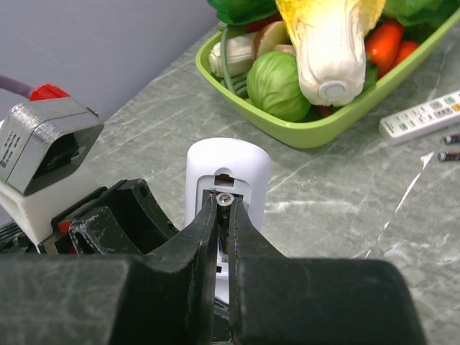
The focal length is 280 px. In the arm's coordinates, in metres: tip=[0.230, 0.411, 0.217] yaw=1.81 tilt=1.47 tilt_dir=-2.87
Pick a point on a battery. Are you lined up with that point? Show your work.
Battery: at (225, 203)
Where the gripper would land if lowered straight down: (284, 287)
Offset right in the picture ≈ 0.005 m (measured parallel to the ground, though from here the point appears left of the landing spot)
Offset up in the picture ≈ -0.004 m
Picture right, in the arm's axes = (cos(yaw), sin(yaw)) = (cos(1.81), sin(1.81)) = (-0.237, 0.972)
Picture up, in the arm's axes = (-sin(yaw), cos(yaw)) = (-0.972, -0.237)
Move = offset right * picture right + offset up * picture up = 0.005 * (-0.237, 0.972) + (-0.004) * (-0.972, -0.237) = (0.003, 0.006) m
Goal = tip + move = (0.230, 0.411) + (0.003, 0.006) = (0.233, 0.417) m
Length of the move = sqrt(0.003^2 + 0.006^2) = 0.007 m
Lined up (within 0.02 m)? 0.007 < 0.02, so yes
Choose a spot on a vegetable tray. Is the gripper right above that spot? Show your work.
Vegetable tray: at (309, 134)
Where the gripper would land if lowered straight down: (284, 287)
Offset right in the picture ≈ 0.054 m
Offset up in the picture ≈ 0.158 m
Picture right, in the arm's axes = (cos(yaw), sin(yaw)) = (cos(1.81), sin(1.81)) = (-0.237, 0.972)
Picture up, in the arm's axes = (-sin(yaw), cos(yaw)) = (-0.972, -0.237)
Move = offset right * picture right + offset up * picture up = 0.054 * (-0.237, 0.972) + 0.158 * (-0.972, -0.237) = (-0.166, 0.015) m
Goal = tip + move = (0.230, 0.411) + (-0.166, 0.015) = (0.064, 0.426) m
Length of the move = sqrt((-0.166)^2 + 0.015^2) = 0.167 m
Lined up (within 0.02 m)? 0.167 >= 0.02, so no
